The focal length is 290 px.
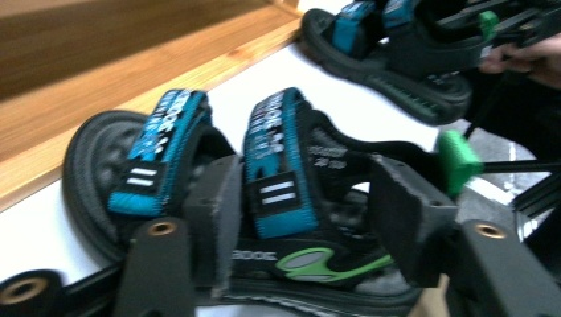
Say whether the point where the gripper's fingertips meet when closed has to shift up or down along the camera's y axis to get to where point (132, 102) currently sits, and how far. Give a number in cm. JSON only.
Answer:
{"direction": "up", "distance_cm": 4.6}

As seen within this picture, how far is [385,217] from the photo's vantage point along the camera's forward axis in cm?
8.8

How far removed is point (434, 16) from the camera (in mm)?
266

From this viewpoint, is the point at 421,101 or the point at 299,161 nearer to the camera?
the point at 299,161

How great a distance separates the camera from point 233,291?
11.8 centimetres

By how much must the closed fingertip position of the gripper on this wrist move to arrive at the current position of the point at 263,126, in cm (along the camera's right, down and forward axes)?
(-1.7, -2.1, 0.8)

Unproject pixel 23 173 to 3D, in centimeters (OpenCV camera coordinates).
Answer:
(-13.3, 0.8, 14.7)

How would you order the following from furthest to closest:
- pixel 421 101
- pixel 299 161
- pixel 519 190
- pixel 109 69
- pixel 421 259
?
1. pixel 519 190
2. pixel 421 101
3. pixel 109 69
4. pixel 299 161
5. pixel 421 259

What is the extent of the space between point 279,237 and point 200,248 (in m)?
0.054

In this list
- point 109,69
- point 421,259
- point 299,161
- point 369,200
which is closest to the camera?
point 421,259

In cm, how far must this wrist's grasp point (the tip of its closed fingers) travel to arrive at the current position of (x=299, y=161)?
1.1

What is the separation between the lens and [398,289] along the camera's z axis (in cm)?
12.0

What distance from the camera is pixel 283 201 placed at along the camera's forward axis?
0.369 ft

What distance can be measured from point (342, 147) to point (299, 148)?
0.061ft

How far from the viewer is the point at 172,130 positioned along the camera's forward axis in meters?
0.133

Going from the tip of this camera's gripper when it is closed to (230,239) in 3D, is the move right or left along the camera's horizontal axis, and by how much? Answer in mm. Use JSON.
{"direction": "left", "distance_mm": 24}

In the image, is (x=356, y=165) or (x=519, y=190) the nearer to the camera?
(x=356, y=165)

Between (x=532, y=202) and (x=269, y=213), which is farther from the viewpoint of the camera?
(x=532, y=202)

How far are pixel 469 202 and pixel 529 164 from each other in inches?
11.24

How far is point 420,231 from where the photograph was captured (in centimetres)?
7.1

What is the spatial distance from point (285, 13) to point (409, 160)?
30.9 cm

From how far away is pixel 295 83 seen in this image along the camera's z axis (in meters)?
0.275

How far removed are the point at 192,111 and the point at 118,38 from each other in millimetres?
164

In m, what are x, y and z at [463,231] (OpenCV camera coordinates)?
(0.041, 0.016, 0.064)

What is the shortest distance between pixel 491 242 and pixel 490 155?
174.3cm

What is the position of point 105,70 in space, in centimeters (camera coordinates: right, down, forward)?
(-13.3, -6.7, 21.6)

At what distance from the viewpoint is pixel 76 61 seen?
21.4 centimetres
